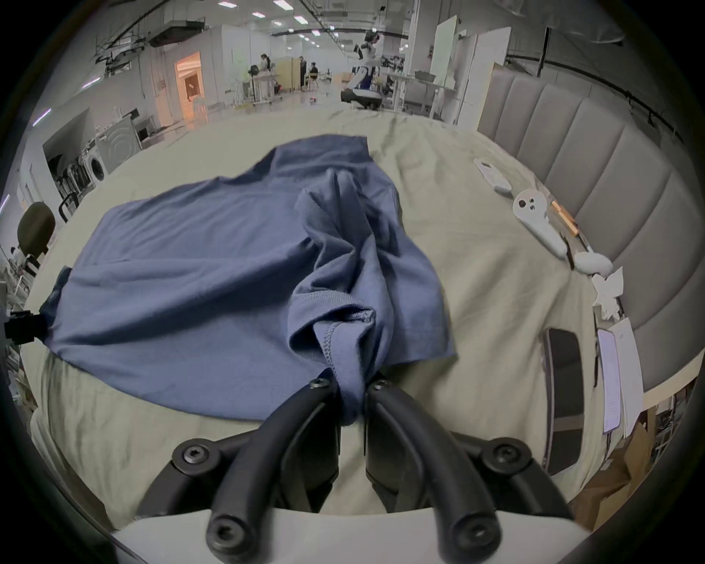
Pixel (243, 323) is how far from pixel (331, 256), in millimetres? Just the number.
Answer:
88
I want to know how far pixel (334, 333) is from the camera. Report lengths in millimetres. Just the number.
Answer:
108
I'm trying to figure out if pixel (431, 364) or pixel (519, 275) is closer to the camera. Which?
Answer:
pixel (431, 364)
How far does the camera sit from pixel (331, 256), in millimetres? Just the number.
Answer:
159
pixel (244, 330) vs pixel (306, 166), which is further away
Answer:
pixel (306, 166)
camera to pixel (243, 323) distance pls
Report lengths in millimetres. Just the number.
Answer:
150
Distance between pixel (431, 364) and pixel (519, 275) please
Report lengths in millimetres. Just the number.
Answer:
171
